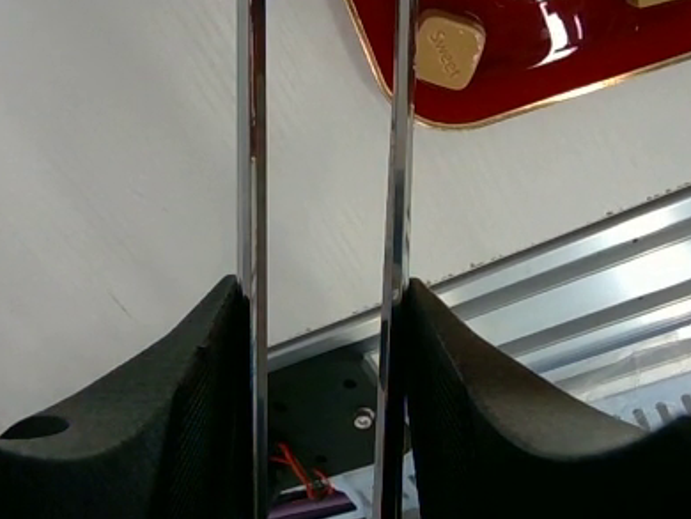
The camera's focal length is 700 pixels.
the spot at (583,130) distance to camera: 266 millimeters
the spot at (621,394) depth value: 337 millimeters
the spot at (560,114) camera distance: 264 millimeters
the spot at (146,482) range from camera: 62 millimeters
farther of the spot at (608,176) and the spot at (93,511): the spot at (608,176)
